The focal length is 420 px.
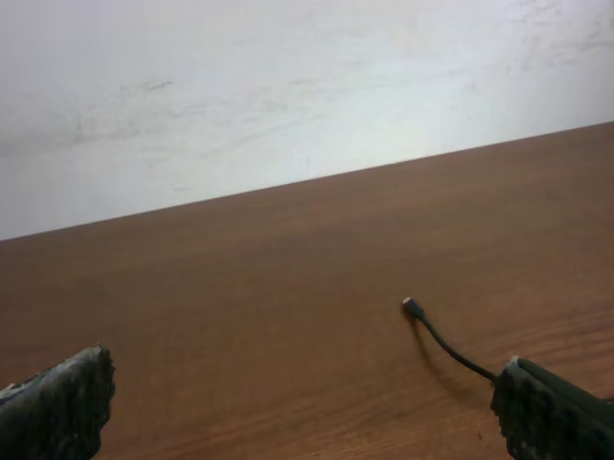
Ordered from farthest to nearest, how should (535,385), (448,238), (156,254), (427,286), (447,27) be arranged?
(447,27), (156,254), (448,238), (427,286), (535,385)

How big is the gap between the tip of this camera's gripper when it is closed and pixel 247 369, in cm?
24.4

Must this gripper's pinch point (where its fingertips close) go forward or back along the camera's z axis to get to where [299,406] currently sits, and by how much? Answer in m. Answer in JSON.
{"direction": "forward", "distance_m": 0.192}

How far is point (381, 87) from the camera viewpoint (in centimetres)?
59.2

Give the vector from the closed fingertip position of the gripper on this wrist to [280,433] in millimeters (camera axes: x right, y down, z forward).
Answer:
(-18, 100, 177)

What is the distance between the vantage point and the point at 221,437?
27.5 cm

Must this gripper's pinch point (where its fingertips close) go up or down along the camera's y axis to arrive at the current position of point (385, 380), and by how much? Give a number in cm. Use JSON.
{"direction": "down", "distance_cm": 7.4}

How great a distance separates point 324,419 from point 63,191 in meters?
0.493

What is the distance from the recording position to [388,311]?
36.0 centimetres

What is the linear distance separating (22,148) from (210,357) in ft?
1.347

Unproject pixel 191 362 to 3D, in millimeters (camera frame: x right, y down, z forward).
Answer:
(-94, 107, 337)

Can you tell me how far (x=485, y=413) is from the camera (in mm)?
264

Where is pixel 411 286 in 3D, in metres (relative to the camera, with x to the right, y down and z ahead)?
(0.097, 0.053, 0.386)

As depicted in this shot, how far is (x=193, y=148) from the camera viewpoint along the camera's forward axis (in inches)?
22.90

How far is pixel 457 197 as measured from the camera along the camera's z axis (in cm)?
52.5

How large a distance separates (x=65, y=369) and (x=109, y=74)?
1.736 feet

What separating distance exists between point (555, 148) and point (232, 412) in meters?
0.594

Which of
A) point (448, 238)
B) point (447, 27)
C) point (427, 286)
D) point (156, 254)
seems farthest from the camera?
point (447, 27)

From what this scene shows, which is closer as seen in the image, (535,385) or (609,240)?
(535,385)

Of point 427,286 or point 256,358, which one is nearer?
point 256,358

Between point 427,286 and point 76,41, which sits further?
point 76,41

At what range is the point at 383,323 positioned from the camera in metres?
0.348

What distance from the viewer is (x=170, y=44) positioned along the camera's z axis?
1.695ft

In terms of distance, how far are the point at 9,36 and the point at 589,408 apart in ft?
2.050

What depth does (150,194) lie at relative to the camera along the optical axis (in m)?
0.601

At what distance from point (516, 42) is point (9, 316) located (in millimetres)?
731

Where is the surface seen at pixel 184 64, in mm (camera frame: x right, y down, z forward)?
(-156, -211, 530)
